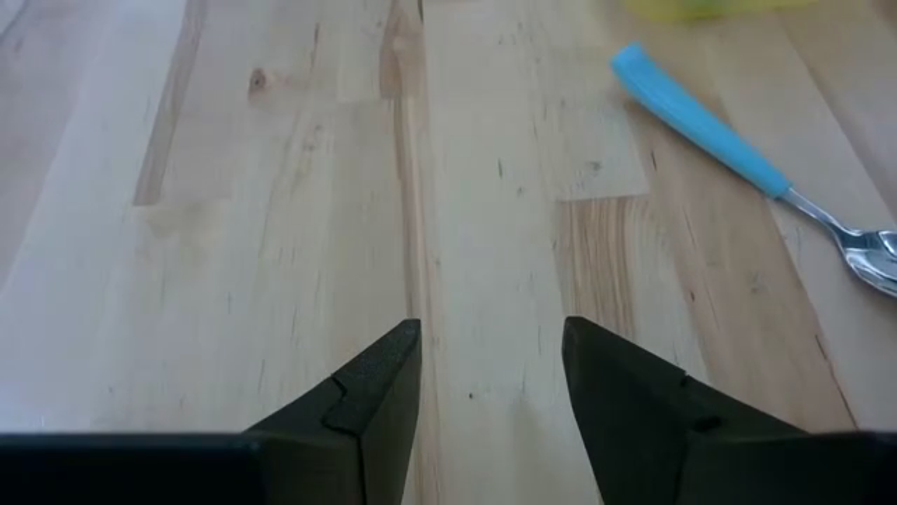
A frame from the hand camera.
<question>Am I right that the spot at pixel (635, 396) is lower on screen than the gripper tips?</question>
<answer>yep</answer>
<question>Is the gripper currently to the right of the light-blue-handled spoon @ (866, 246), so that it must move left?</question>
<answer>nope</answer>
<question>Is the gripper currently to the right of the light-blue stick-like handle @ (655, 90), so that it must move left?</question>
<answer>nope</answer>
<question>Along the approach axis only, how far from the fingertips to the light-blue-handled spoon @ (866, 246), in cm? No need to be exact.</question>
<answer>around 6 cm</answer>
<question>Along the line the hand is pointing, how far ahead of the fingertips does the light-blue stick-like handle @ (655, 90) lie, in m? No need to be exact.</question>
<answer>around 0.11 m</answer>
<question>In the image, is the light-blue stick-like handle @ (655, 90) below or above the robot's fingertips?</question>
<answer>above</answer>
